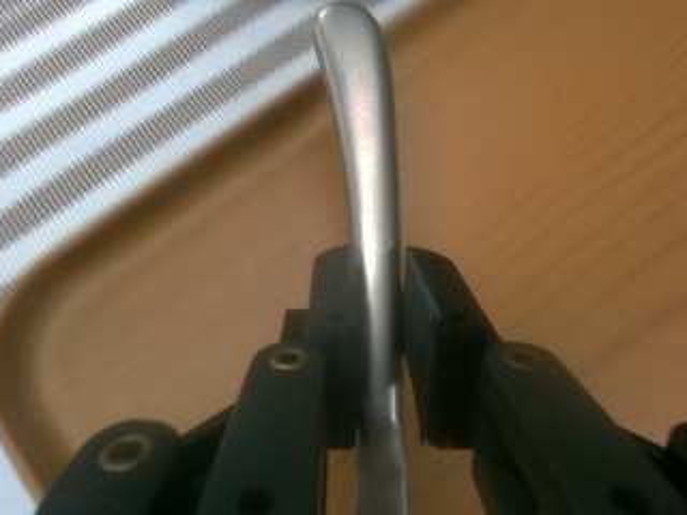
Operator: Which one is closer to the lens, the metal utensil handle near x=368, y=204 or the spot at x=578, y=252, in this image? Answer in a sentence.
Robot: The closer one is the metal utensil handle near x=368, y=204.
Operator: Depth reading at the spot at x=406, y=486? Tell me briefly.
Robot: 9 centimeters from the camera.
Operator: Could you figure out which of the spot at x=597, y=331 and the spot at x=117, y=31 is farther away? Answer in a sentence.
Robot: The spot at x=117, y=31 sits farther back.
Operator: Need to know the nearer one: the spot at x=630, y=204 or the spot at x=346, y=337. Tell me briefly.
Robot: Going with the spot at x=346, y=337.
